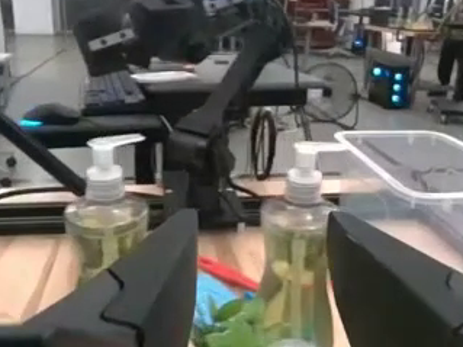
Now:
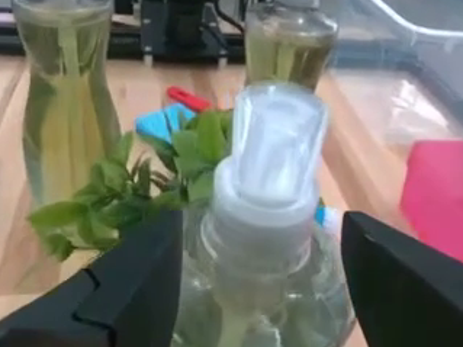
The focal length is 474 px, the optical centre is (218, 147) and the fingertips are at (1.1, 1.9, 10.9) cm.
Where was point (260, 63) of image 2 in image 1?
[276, 251]
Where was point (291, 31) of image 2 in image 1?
[301, 226]
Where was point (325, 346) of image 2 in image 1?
out of view
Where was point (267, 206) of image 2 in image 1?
out of view
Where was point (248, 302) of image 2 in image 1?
out of view
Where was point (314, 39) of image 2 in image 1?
[321, 230]
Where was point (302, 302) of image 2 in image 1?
out of view
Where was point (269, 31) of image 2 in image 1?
[282, 226]
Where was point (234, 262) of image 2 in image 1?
out of view
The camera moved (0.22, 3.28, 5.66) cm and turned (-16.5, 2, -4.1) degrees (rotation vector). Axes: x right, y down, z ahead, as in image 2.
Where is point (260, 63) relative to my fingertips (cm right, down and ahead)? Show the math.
Match in image 1: (276, 251)
Lens distortion: small
Without the rotation = (276, 251) rotated by (16.5, -2, 4.1) degrees = (256, 116)
Disparity in y = 116 − 63 = 53 px
Pixels from centre = 116 − 147 = -31 px
Depth = (focal length × move down − pixels from centre × move ahead) / disparity = (474 × 3.28 − (-31) × 5.66) / 53 = (1554.72 − (-175.46)) / 53 = 1730.18 / 53 = 32.6 cm
Right of the camera = (x − centre x) × depth / focal length = (260 − 218) × 32.6 / 474 = 2.9 cm
Down from the camera = (y − centre y) × depth / focal length = (63 − 147) × 32.6 / 474 = -5.8 cm
Offset = (right, down, depth) − fingertips = (2.9, -5.8, 32.6) − (1.1, 1.9, 10.9) = (1.8, -7.7, 21.7) cm
Between the fingers? no
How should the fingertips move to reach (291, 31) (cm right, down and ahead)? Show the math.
Match in image 1: (301, 226)
Lens distortion: small
Without the rotation = (301, 226) rotated by (16.5, -2, 4.1) degrees = (282, 94)
Disparity in y = 94 − 31 = 63 px
Pixels from centre = 94 − 147 = -53 px
Depth = (focal length × move down − pixels from centre × move ahead) / disparity = (474 × 3.28 − (-53) × 5.66) / 63 = (1554.72 − (-299.98)) / 63 = 1854.7 / 63 = 29.4 cm
Right of the camera = (x − centre x) × depth / focal length = (291 − 218) × 29.4 / 474 = 4.5 cm
Down from the camera = (y − centre y) × depth / focal length = (31 − 147) × 29.4 / 474 = -7.2 cm
Offset = (right, down, depth) − fingertips = (4.5, -7.2, 29.4) − (1.1, 1.9, 10.9) = (3.4, -9.1, 18.5) cm
Between the fingers? no
